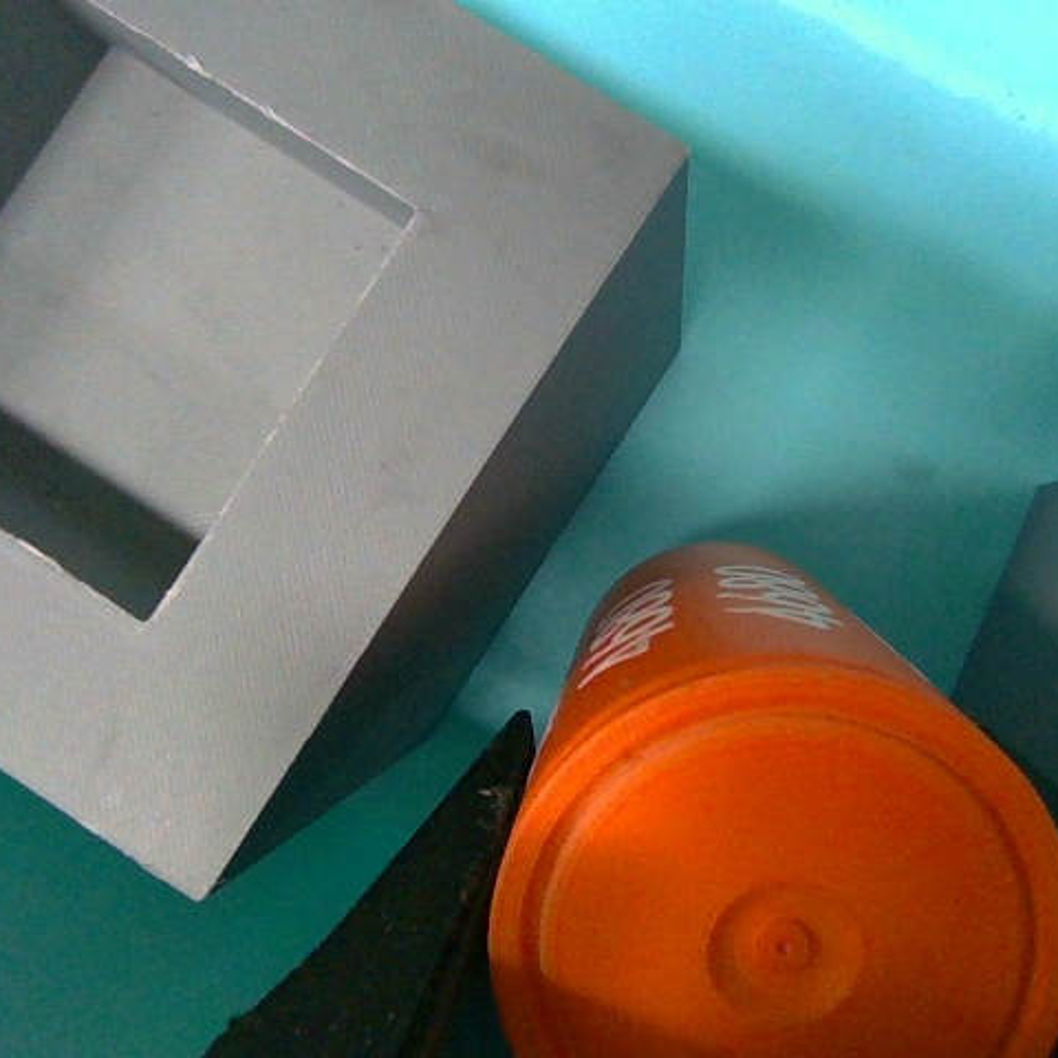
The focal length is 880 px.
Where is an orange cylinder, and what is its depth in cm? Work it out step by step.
Location: (774, 854)
Endpoints: (525, 801), (1039, 801)
Span in pixels = 1039 − 525 = 514 px
Physical span ≈ 3.8 cm
Distance from the camera = focal length × physical span / span in pixels = 880 × 3.8 / 514 = 6.5 cm
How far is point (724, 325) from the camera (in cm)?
16.3
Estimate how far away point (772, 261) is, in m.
0.163
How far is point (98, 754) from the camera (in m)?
0.085
